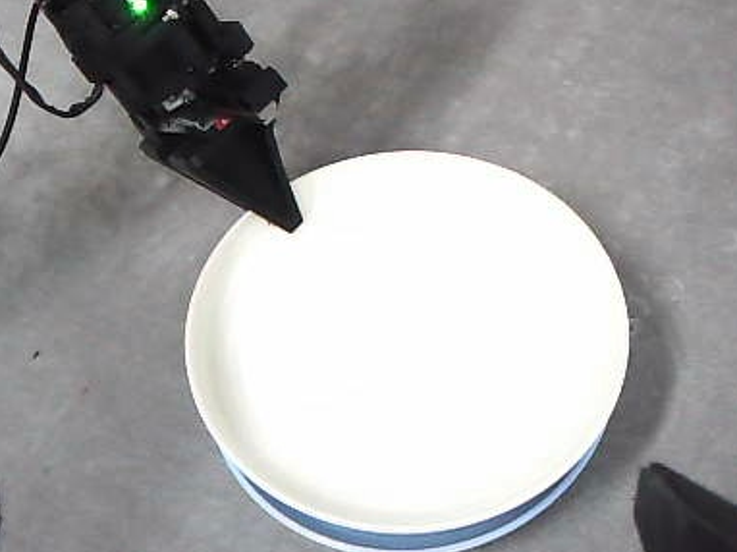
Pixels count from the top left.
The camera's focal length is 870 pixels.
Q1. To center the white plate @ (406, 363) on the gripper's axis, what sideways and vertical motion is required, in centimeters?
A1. 4.3 centimetres to the right; 11.5 centimetres down

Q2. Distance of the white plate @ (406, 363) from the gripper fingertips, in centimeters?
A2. Around 29.8 centimetres

